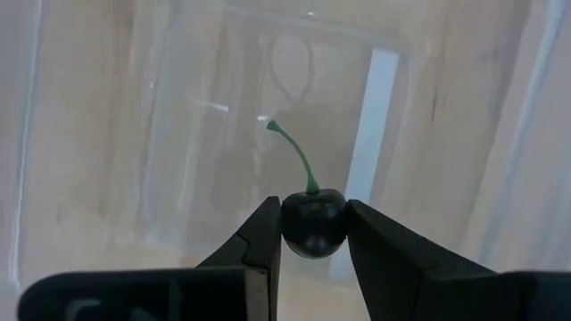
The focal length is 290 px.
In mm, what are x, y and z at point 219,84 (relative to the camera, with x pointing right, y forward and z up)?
(-32, 139, 38)

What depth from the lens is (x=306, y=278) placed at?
14.5 cm

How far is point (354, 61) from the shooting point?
0.438 feet

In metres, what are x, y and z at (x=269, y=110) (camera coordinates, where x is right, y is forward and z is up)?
(-0.007, 0.139, 0.026)

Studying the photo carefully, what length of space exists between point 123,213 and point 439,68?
0.17 metres

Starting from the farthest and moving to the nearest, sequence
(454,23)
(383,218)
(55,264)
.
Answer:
(55,264) > (454,23) > (383,218)

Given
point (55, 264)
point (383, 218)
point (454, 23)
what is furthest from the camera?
point (55, 264)

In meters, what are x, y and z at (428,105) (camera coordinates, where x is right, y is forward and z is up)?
(0.066, 0.133, 0.027)

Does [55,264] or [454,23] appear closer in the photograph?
[454,23]

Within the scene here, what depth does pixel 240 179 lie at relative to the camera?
143 mm

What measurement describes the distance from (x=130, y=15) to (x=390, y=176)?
0.482 ft

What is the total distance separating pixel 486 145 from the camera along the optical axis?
0.13 m

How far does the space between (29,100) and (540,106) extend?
0.25 meters

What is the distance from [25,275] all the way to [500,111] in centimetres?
26.0

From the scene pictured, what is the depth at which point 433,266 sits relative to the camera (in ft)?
0.20

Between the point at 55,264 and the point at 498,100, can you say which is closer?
the point at 498,100

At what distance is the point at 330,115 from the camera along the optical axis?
13.7 cm

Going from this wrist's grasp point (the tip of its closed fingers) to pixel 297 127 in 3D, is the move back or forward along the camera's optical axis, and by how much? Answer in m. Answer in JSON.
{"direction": "forward", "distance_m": 0.029}

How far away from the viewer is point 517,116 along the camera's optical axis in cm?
13.2

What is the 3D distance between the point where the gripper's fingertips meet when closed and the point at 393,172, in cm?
5.1

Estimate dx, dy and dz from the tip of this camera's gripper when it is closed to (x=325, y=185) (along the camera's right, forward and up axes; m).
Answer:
(0.009, 0.031, 0.008)

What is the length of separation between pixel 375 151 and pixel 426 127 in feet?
0.08

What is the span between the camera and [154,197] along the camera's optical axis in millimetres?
148

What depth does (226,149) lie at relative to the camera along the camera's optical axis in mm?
142

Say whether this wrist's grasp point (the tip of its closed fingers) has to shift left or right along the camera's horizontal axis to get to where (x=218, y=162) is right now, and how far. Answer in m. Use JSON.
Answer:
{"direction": "left", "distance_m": 0.044}

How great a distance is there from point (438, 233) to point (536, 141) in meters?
0.06
